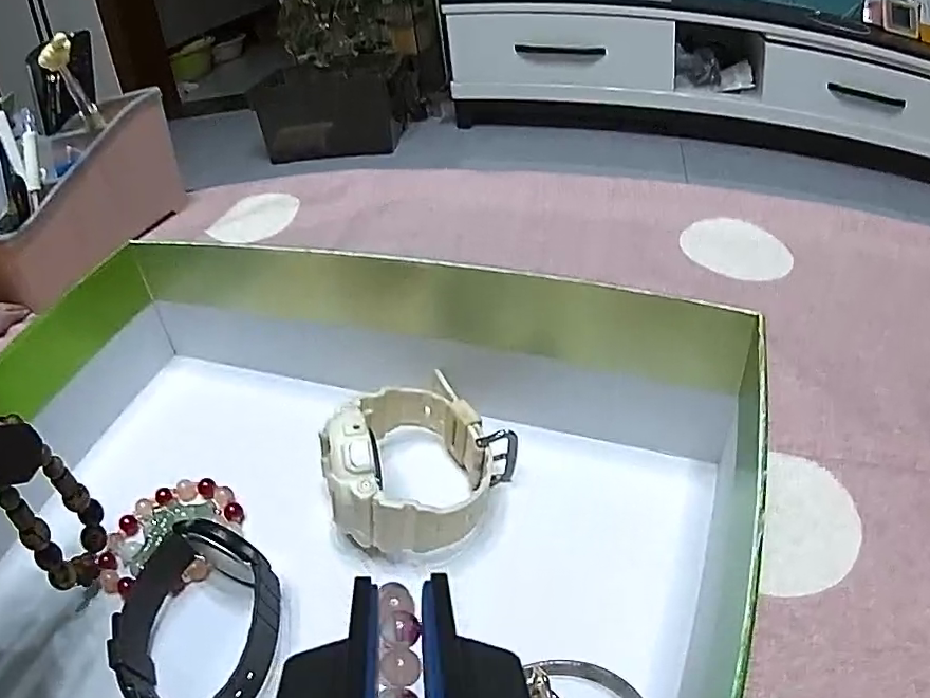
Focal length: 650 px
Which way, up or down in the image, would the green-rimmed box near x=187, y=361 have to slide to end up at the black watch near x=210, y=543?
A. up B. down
B
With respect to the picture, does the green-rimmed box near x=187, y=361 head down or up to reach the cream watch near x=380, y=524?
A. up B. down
B
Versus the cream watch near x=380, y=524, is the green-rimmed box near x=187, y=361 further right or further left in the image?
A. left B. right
A
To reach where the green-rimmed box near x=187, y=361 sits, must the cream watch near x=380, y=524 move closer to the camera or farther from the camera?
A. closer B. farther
B
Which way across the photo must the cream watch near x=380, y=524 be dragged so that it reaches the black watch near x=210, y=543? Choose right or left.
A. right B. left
B
